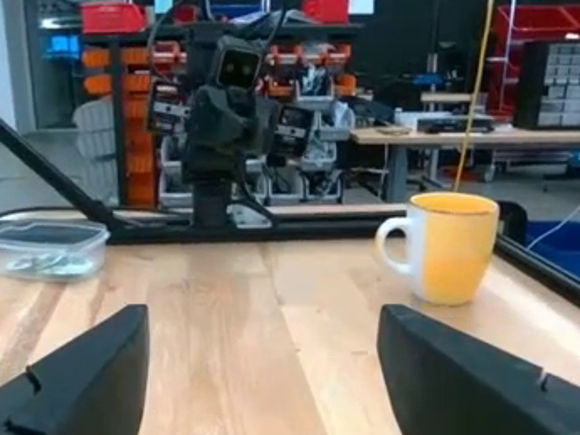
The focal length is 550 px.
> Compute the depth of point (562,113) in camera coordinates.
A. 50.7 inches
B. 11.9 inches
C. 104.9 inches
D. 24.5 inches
C. 104.9 inches
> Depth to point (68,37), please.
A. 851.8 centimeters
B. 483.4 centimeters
B. 483.4 centimeters
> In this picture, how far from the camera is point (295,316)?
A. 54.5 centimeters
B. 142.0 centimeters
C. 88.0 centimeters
A. 54.5 centimeters
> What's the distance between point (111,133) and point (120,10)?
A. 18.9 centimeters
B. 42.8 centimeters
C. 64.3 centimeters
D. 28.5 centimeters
C. 64.3 centimeters
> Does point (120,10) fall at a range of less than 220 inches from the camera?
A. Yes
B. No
A. Yes
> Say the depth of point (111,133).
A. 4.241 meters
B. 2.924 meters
B. 2.924 meters
